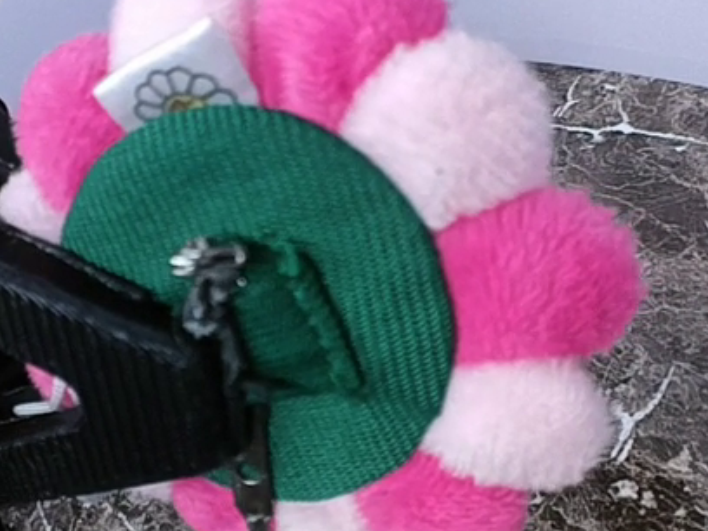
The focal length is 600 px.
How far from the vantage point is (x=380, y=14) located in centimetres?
4.5

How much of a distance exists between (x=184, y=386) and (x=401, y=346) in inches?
0.77

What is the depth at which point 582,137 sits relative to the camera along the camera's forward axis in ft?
1.613

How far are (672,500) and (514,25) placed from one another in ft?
1.645

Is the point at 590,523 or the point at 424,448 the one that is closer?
the point at 424,448

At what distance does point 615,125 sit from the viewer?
485 mm

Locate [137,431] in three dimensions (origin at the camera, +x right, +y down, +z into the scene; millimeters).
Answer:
(-21, 16, 53)

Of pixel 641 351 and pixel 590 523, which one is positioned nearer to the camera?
pixel 590 523

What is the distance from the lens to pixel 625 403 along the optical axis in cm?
32.2

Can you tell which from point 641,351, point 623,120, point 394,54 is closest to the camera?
point 394,54

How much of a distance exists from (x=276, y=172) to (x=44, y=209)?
0.027 metres

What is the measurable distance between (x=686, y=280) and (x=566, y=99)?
0.795ft

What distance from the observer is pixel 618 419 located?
31.8 cm

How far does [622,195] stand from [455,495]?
17.12 inches

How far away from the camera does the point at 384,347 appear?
51 mm

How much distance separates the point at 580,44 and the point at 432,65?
0.592 metres

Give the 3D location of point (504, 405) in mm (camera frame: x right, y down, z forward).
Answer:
(13, 12, 49)

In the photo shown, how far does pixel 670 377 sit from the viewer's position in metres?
0.321

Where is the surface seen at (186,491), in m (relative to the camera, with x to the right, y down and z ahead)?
(-0.019, 0.027, 0.064)

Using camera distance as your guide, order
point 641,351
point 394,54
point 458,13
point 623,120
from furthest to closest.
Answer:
point 458,13, point 623,120, point 641,351, point 394,54

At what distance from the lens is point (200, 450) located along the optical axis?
53mm

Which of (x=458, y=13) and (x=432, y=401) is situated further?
(x=458, y=13)

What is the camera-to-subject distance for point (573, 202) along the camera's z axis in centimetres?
4.8
